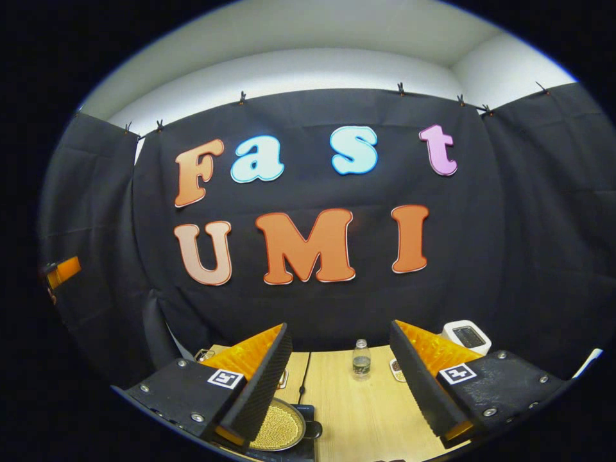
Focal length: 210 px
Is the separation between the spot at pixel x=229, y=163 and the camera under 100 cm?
Yes
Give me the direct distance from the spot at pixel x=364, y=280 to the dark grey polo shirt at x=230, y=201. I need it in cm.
I can't see the dark grey polo shirt here.
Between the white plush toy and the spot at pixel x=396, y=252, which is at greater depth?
This image doesn't seem to have a white plush toy in it.
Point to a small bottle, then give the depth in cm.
x=361, y=357, 49.5 cm
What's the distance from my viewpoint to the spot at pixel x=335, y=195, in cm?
Approx. 72.6 cm
